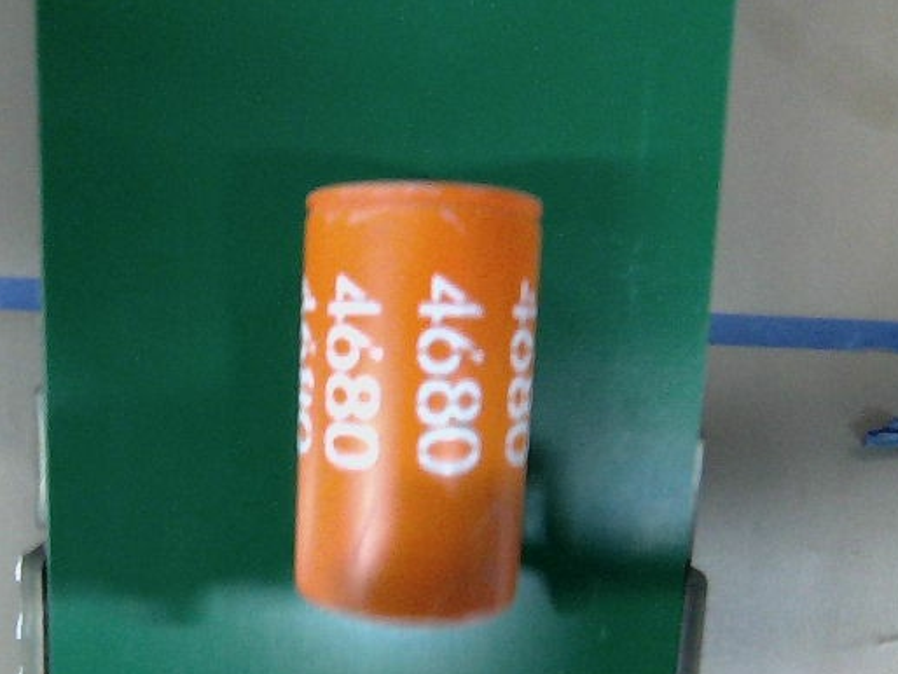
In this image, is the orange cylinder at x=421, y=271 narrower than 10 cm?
yes
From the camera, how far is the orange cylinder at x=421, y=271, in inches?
about 5.5 in
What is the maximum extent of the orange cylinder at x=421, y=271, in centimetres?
about 7.8 cm
